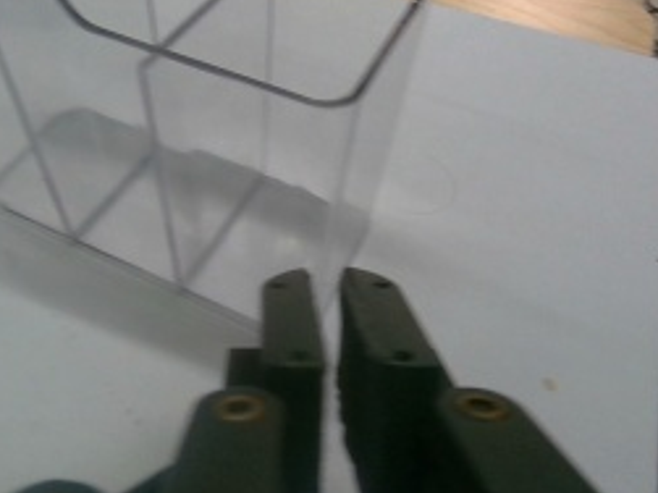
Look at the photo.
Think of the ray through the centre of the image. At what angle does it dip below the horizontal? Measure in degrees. 51
